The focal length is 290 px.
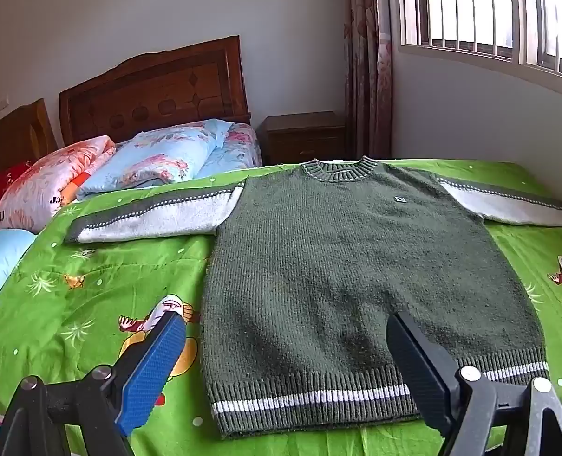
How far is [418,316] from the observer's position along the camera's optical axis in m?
0.27

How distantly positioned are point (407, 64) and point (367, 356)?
141.4 centimetres

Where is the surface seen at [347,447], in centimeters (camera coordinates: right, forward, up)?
(5.6, 18.5, -18.6)

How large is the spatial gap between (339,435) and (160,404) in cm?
17.2

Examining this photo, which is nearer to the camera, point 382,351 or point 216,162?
point 382,351

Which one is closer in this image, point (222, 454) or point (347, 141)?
point (222, 454)

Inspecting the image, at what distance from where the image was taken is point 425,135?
3.782 feet

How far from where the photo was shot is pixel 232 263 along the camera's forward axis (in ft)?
1.21

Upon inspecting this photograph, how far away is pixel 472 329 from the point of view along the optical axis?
24.3cm

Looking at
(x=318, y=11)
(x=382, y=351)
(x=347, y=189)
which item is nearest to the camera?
(x=382, y=351)

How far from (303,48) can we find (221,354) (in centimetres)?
188.3

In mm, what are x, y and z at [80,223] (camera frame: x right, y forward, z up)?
(-428, 503, 12)

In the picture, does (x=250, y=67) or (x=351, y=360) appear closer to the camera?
(x=351, y=360)

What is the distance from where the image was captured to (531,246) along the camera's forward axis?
13.28 inches

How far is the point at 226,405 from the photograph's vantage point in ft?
0.70

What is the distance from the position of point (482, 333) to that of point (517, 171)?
0.59 metres

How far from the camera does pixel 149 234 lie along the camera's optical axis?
445 millimetres

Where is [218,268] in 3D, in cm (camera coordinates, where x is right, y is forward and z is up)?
(-8.1, 35.8, -5.2)

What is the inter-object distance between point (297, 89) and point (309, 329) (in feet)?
5.97

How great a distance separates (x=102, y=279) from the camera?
0.38 m

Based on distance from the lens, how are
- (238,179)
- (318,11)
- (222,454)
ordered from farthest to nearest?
(318,11)
(238,179)
(222,454)

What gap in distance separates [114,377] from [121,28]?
2.27 m

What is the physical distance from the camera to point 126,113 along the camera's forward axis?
5.522 ft
